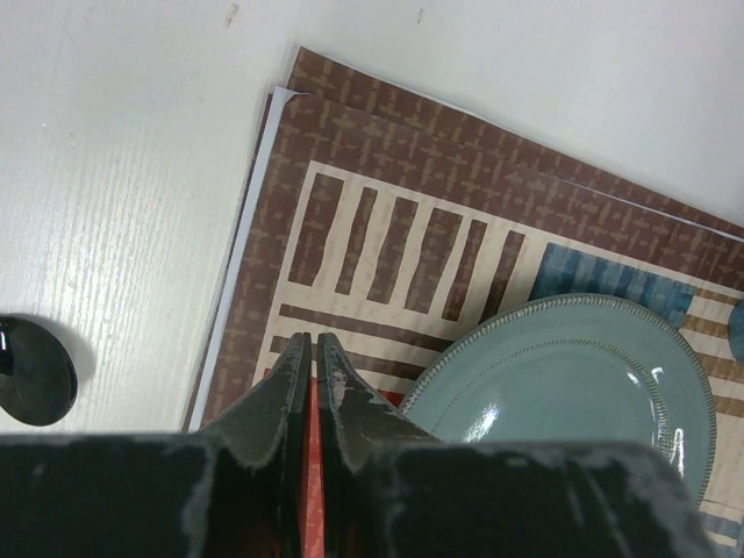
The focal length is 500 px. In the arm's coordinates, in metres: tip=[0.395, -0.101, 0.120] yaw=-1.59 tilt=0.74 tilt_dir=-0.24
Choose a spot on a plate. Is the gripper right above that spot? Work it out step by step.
Plate: pixel (574, 369)
Spot straight below the gripper: (274, 283)
Error right in the picture ≈ 0.171 m
Error up in the picture ≈ -0.056 m
Picture right, in the arm's axes = (cos(yaw), sin(yaw)) = (cos(-1.59), sin(-1.59)) = (-0.019, -1.000)
Picture up, in the arm's axes = (-sin(yaw), cos(yaw)) = (1.000, -0.019)
Move = error right × picture right + error up × picture up = 0.171 × (-0.019, -1.000) + (-0.056) × (1.000, -0.019) = (-0.059, -0.170) m
New position = tip + move = (0.395, -0.101) + (-0.059, -0.170) = (0.336, -0.271) m
Length of the move = √((-0.059)² + (-0.170)²) = 0.180 m
Lined up (within 0.02 m)? 0.180 ≥ 0.02, so no
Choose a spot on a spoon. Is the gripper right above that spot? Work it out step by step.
Spoon: pixel (27, 365)
Spot straight below the gripper: (274, 283)
Error right in the picture ≈ -0.113 m
Error up in the picture ≈ -0.031 m
Picture right, in the arm's axes = (cos(yaw), sin(yaw)) = (cos(-1.59), sin(-1.59)) = (-0.019, -1.000)
Picture up, in the arm's axes = (-sin(yaw), cos(yaw)) = (1.000, -0.019)
Move = error right × picture right + error up × picture up = -0.113 × (-0.019, -1.000) + (-0.031) × (1.000, -0.019) = (-0.029, 0.114) m
New position = tip + move = (0.395, -0.101) + (-0.029, 0.114) = (0.366, 0.013) m
Length of the move = √((-0.029)² + 0.114²) = 0.118 m
Lined up (within 0.02 m)? 0.118 ≥ 0.02, so no
